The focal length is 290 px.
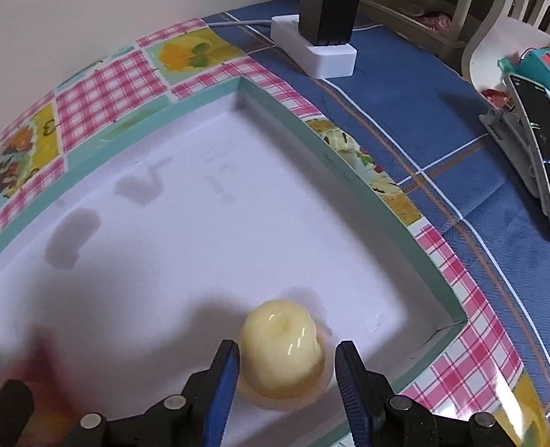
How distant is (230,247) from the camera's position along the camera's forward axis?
0.562ft

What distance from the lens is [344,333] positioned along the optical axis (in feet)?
0.476

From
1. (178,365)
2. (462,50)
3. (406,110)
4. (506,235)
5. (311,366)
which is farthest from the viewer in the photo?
(462,50)

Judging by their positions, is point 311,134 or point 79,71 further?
point 79,71

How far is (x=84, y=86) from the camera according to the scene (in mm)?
273

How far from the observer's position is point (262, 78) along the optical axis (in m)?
0.257

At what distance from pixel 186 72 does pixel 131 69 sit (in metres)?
0.082

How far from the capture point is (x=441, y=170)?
20.2 centimetres

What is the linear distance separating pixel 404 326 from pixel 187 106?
21.4 centimetres

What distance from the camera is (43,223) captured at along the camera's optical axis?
0.181 meters

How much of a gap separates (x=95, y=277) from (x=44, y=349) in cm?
6.9

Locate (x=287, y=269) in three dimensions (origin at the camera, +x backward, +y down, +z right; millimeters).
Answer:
(-164, 26, 7)

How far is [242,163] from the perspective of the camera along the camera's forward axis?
202 millimetres

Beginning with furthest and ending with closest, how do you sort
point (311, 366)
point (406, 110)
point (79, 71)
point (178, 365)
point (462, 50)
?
point (462, 50)
point (79, 71)
point (406, 110)
point (178, 365)
point (311, 366)

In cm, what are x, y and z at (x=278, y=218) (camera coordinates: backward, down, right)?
(-17.9, -0.3, 0.2)

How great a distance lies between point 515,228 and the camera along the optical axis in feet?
0.580

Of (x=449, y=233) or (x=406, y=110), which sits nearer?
(x=449, y=233)

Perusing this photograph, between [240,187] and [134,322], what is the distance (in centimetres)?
10.8

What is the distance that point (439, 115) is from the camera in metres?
0.236

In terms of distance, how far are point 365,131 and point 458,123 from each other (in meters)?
0.108

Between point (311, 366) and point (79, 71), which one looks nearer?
point (311, 366)

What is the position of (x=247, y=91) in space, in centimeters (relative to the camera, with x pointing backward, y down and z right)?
(-21.5, -10.6, -2.2)

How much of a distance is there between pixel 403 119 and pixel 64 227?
294 millimetres
